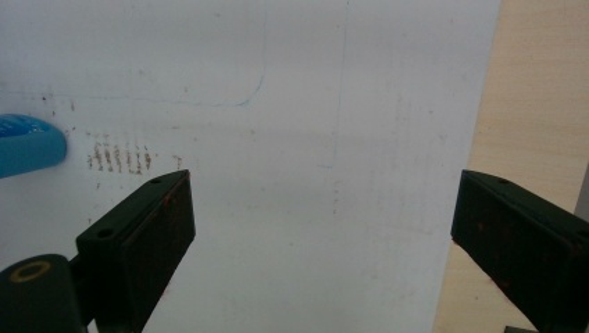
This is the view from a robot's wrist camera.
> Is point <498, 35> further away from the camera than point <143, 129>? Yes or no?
No
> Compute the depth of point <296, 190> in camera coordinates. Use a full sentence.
Measured from the camera, point <296, 190> is 290 mm away.
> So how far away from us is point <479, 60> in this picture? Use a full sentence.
In this image, the depth of point <479, 60> is roughly 247 mm.
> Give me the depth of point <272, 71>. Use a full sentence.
Point <272, 71> lies at roughly 268 mm from the camera.
